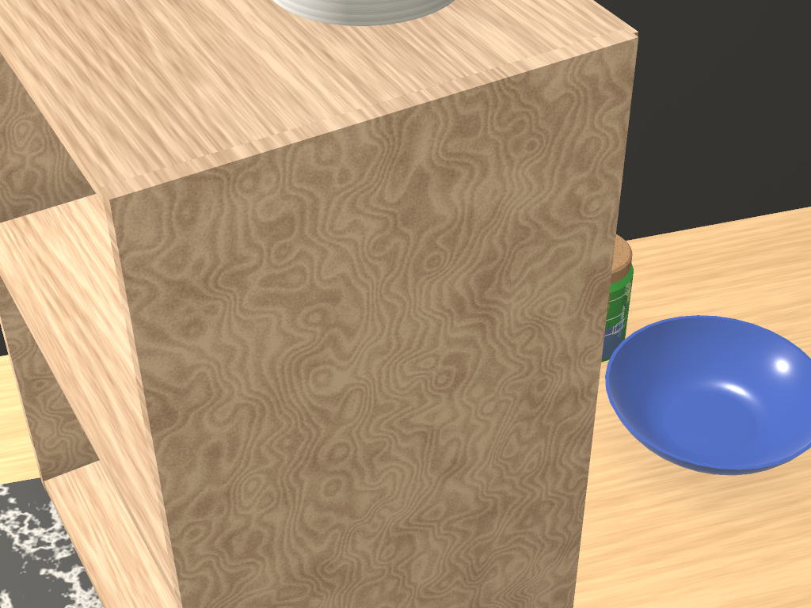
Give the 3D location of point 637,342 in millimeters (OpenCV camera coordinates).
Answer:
(199, 33, 1171)

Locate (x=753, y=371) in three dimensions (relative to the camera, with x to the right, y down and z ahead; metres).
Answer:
(0.298, 0.058, 1.174)

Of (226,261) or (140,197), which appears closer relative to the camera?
(140,197)

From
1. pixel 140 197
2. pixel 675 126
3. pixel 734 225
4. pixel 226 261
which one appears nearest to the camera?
pixel 140 197

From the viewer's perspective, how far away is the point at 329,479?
2.254 feet

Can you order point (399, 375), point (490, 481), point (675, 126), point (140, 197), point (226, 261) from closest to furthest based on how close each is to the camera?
1. point (140, 197)
2. point (226, 261)
3. point (399, 375)
4. point (490, 481)
5. point (675, 126)

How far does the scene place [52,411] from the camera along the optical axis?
1.054 metres

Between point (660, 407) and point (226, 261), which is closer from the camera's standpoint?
point (226, 261)

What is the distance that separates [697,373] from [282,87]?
68.6cm

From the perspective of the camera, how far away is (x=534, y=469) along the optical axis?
0.773 metres

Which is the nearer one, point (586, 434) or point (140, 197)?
point (140, 197)

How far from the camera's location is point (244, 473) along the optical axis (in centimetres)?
65.2

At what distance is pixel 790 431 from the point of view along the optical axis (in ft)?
3.680

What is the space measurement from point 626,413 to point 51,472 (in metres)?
0.467

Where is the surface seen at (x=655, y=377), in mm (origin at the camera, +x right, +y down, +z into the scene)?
(214, 63, 1175)

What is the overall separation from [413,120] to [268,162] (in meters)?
0.068

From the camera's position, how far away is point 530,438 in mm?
753

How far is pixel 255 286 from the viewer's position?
23.15 inches

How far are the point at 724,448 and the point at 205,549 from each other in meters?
0.577

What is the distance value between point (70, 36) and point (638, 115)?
969mm

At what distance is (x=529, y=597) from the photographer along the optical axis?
2.787 feet

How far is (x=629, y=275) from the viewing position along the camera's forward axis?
1163 mm

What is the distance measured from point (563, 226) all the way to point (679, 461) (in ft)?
1.467
